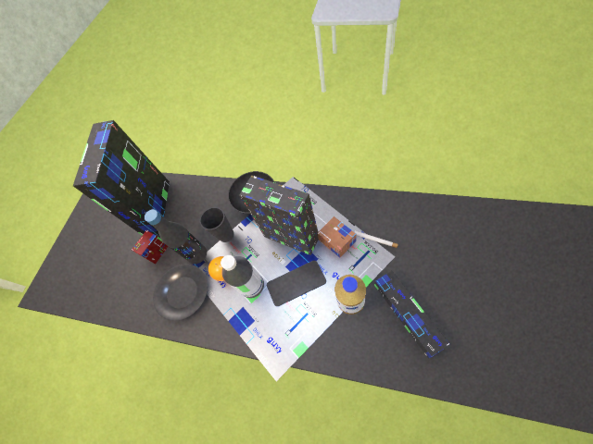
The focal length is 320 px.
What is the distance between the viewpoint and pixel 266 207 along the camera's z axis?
683mm

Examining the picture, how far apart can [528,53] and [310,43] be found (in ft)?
4.54

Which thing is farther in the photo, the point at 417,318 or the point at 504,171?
the point at 504,171

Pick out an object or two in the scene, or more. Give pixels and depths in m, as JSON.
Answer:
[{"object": "plate", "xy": [180, 292], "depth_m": 0.846}, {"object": "phone", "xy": [296, 283], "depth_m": 0.801}, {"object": "box", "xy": [411, 314], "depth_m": 0.699}]

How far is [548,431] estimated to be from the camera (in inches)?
43.06

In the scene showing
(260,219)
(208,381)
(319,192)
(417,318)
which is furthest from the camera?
(208,381)

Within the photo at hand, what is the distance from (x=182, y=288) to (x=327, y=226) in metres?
0.42

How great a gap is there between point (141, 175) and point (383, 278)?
0.71 metres

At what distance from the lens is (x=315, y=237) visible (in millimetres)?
821

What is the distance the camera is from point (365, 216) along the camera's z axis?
0.87 m

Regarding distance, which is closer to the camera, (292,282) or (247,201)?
(247,201)

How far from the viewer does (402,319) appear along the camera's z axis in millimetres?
706

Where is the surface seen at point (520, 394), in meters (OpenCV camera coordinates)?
(0.447, 0.345, 0.631)

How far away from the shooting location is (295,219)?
66.9 centimetres

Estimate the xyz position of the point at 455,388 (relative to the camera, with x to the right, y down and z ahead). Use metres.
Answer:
(0.329, 0.344, 0.654)

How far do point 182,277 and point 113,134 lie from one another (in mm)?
406

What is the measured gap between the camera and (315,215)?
0.89 metres

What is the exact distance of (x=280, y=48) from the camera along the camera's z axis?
232.8cm
